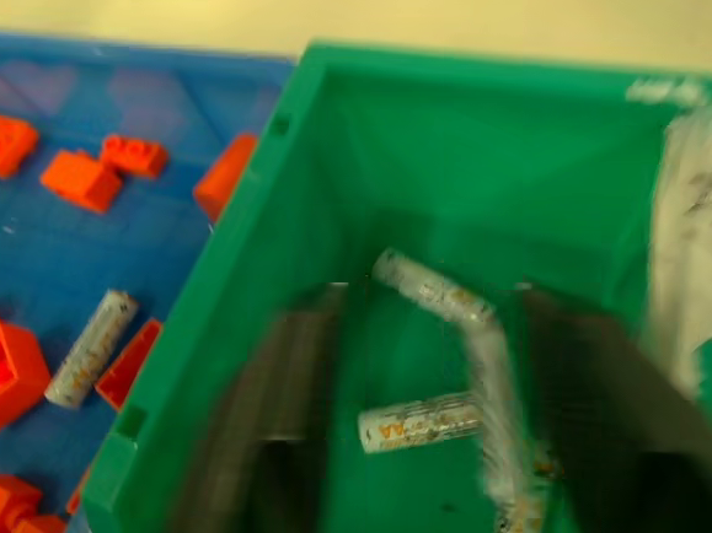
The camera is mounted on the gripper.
Query: does the camera sit more than 40 centimeters from the spot at [100, 256]
Result: Nope
Query: Find the distance between the spot at [64, 269] and the spot at [140, 404]. Answer in cm. Use a full sentence.
Result: The vector from the spot at [64, 269] to the spot at [140, 404] has a length of 16.7 centimeters.
Query: What's the spatial distance between the spot at [86, 166] and the spot at [86, 321] (cm)? Use a full sentence.
Result: The direct distance between the spot at [86, 166] and the spot at [86, 321] works out to 8.5 centimeters.
Query: So how far away from us is the spot at [86, 321] in this picture (cm)? Use a full sentence.
Result: Measured from the camera, the spot at [86, 321] is 23.0 centimeters away.
Query: how about the spot at [689, 189], is it farther than 20 centimeters from the camera
Result: Nope
